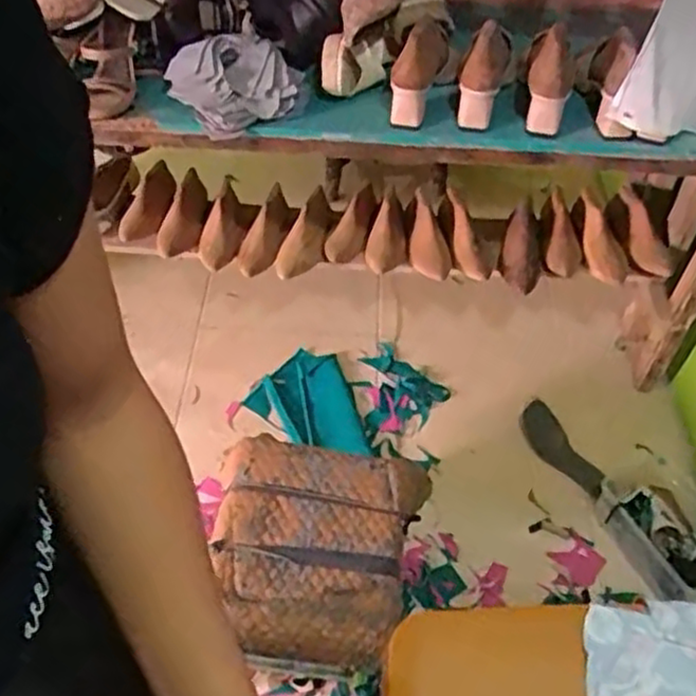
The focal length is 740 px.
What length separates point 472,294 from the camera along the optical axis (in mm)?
1817

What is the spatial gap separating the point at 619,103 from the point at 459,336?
2.652 ft

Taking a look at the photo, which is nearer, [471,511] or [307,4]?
[307,4]

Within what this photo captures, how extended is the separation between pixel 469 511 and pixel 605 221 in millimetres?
688

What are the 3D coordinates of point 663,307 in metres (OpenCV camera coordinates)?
(0.622, -0.080, 1.459)

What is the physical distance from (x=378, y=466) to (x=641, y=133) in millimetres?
630

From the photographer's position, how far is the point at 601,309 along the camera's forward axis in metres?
1.735

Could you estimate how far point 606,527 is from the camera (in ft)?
4.392

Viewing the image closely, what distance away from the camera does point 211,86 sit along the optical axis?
1087 millimetres

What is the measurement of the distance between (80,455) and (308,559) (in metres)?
0.703

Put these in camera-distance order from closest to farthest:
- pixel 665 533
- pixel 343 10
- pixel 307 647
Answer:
pixel 307 647 → pixel 343 10 → pixel 665 533

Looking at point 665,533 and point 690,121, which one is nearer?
point 690,121

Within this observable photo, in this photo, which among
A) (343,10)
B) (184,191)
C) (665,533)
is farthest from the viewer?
(184,191)

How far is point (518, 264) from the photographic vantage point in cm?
150.7

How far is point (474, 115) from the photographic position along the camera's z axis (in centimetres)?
111.1

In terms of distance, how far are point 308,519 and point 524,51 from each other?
81.9 centimetres

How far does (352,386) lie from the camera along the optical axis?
62.92 inches

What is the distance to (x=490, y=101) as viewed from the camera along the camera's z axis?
1085mm

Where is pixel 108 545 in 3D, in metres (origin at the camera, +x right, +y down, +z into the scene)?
(-0.127, 0.105, 0.393)

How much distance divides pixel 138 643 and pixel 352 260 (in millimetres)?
1180

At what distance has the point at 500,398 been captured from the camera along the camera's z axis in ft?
5.758

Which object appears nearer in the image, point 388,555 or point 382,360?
point 388,555

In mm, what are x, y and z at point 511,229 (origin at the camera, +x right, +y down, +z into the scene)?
(337, -245, 1527)
